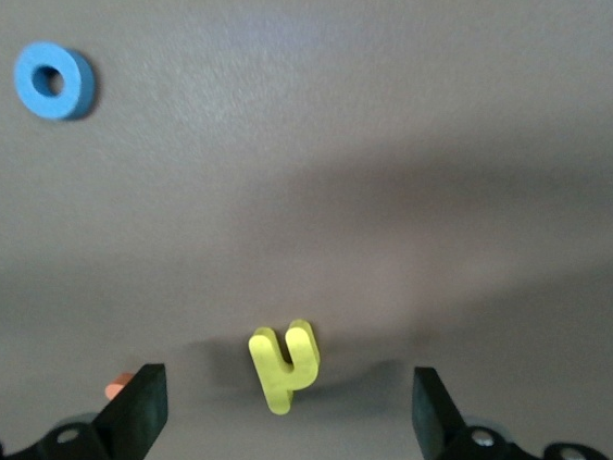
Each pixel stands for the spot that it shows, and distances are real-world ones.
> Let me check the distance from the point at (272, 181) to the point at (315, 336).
60mm.
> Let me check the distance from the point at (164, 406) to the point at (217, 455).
42mm.
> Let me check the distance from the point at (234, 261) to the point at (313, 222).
33mm.
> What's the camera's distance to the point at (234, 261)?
157mm.
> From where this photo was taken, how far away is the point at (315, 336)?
159mm.
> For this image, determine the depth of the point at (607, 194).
133mm.
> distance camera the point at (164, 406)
152mm.
